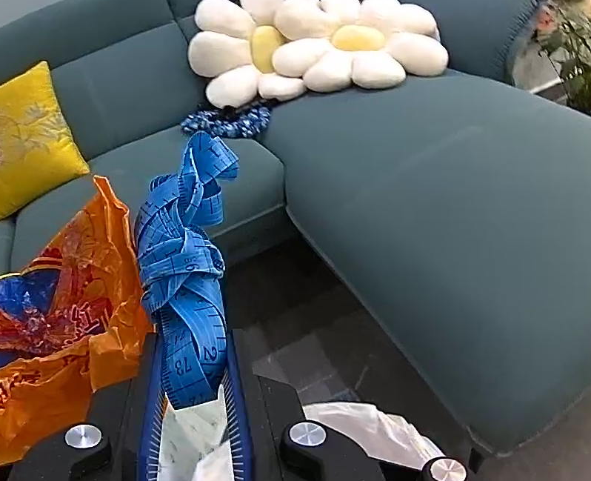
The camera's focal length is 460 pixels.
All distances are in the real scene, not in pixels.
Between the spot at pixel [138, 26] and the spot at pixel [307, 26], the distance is 0.56 meters.
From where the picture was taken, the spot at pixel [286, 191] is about 1.06 meters away.
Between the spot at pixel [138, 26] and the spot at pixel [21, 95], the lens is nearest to the spot at pixel [21, 95].
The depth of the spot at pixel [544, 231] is 0.68 meters.
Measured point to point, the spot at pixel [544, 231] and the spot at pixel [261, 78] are 0.99 meters apart.
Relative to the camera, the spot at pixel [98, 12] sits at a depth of 1.29 meters.
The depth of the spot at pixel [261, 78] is 1.37 meters.
